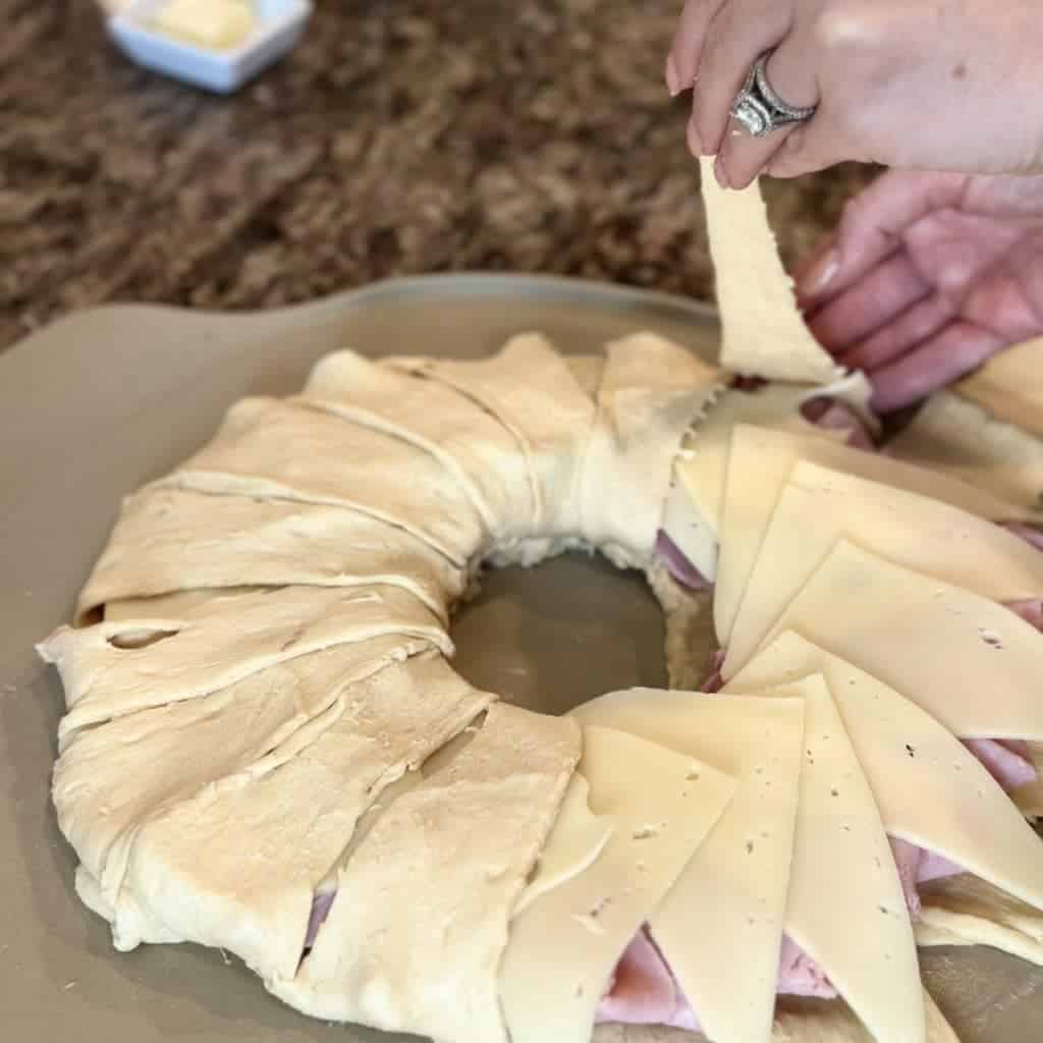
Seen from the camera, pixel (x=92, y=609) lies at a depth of 0.552 m.
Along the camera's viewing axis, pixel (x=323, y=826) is 0.478 m out.
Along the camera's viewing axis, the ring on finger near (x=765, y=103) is 0.473 m out.
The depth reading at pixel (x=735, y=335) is 0.586 m.
